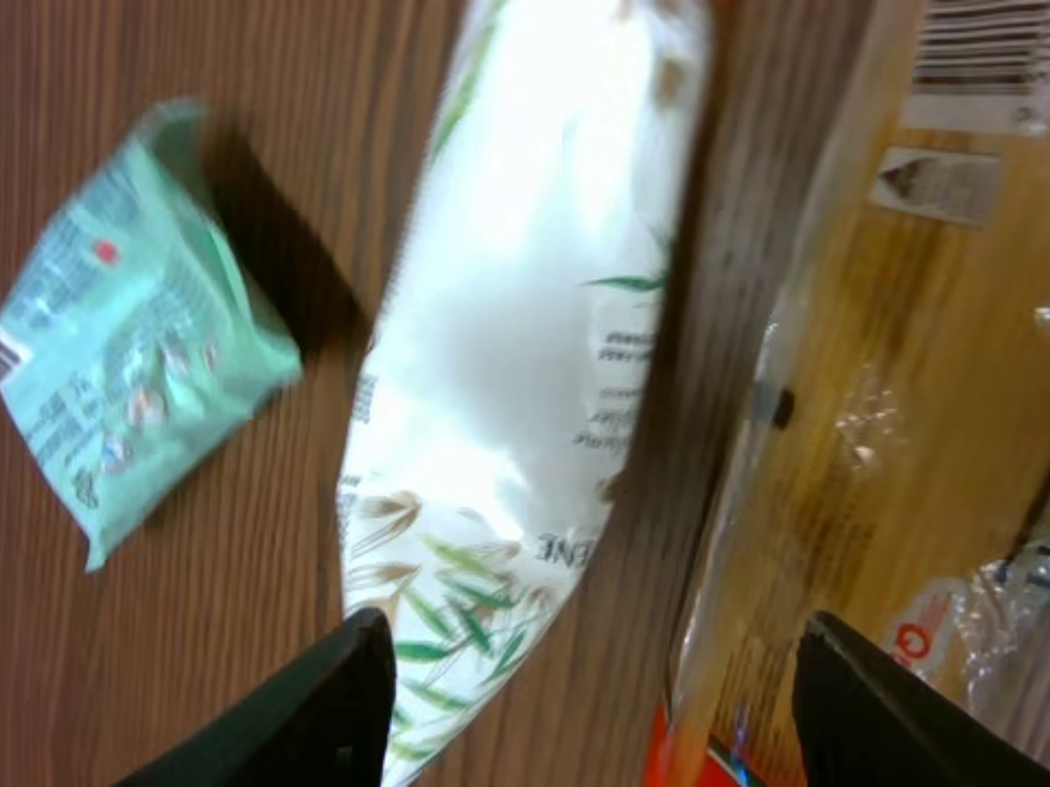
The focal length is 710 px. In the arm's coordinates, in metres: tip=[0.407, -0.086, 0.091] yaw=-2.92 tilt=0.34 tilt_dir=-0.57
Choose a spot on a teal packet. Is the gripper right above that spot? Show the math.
Teal packet: pixel (143, 353)
Going straight down, the gripper lands at: (682, 452)
Error right in the image ≈ -0.149 m
Error up in the image ≈ 0.024 m
Image right, in the arm's axes = (cos(yaw), sin(yaw)) = (cos(-2.92), sin(-2.92)) = (-0.976, -0.220)
Image up, in the arm's axes = (-sin(yaw), cos(yaw)) = (0.220, -0.976)
Move = error right × image right + error up × image up = -0.149 × (-0.976, -0.220) + 0.024 × (0.220, -0.976) = (0.151, 0.009) m
Goal = tip + move = (0.407, -0.086) + (0.151, 0.009) = (0.558, -0.077) m
Length of the move = √(0.151² + 0.009²) = 0.151 m
Lined up (within 0.02 m)? 0.151 ≥ 0.02, so no
